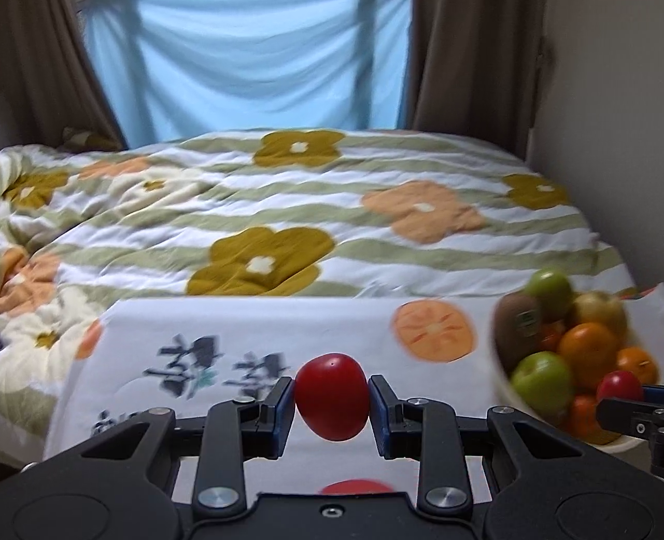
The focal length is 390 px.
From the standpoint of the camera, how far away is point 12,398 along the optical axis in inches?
18.00

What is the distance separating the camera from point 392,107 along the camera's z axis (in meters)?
1.538

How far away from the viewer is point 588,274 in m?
0.720

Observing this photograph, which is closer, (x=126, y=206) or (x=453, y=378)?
(x=453, y=378)

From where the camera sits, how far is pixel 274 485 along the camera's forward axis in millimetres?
245

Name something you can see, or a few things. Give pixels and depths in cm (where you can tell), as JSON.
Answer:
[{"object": "red tomato", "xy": [332, 395], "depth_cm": 13.5}, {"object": "bowl", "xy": [502, 385], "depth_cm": 27.5}, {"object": "wall", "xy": [650, 146]}, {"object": "blue sheet", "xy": [245, 58], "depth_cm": 135.0}, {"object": "white printed cloth", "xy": [287, 333], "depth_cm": 36.1}, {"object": "flowered quilt", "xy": [287, 208], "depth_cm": 88.9}]

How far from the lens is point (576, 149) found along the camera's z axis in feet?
3.590

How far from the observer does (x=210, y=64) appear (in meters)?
1.343

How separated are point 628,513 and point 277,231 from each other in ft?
2.624

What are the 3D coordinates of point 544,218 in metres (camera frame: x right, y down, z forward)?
(0.540, -0.141, 0.878)

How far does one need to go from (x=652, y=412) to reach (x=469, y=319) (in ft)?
0.841

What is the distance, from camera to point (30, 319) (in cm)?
61.4

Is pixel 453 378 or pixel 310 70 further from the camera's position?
pixel 310 70

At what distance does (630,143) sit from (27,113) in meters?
2.202

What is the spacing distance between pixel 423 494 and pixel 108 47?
1.773 m

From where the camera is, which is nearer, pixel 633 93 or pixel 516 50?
pixel 633 93

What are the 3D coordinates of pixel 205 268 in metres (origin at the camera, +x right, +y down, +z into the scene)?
(-0.253, -0.005, 0.746)

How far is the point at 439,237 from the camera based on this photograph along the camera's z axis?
821 millimetres
